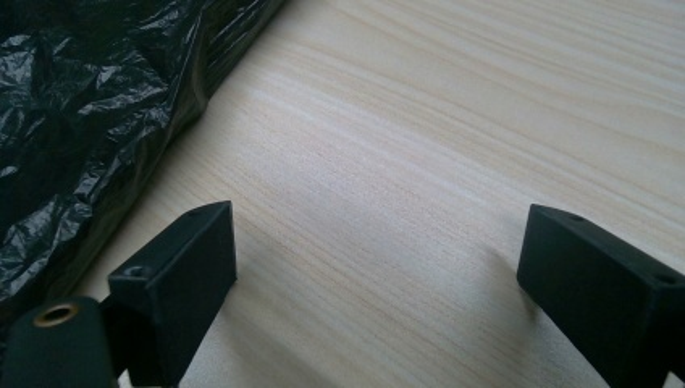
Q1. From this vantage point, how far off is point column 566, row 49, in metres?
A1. It's 0.143 metres away.

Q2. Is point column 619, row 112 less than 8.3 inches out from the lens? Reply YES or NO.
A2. YES

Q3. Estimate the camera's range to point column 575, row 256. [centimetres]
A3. It's 7.2 centimetres away.

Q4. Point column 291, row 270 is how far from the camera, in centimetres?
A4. It's roughly 11.2 centimetres from the lens.

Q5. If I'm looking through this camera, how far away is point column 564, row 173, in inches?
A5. It's 4.7 inches away.

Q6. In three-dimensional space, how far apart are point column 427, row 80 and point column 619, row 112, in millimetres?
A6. Roughly 71 millimetres in a straight line.

